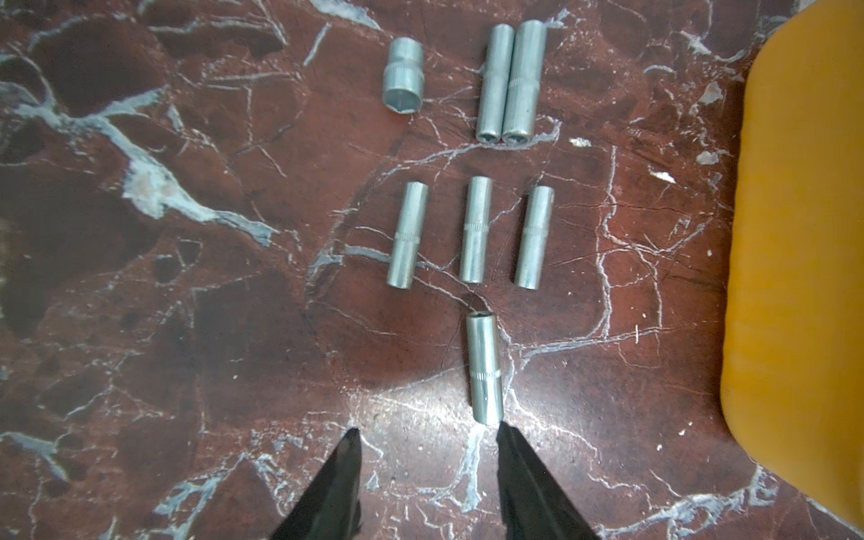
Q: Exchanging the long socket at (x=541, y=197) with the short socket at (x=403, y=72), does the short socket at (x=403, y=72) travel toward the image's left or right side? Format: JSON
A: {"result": "right"}
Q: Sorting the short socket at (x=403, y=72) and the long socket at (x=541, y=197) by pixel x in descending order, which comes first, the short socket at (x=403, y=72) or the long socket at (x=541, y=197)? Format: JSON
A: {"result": "the long socket"}
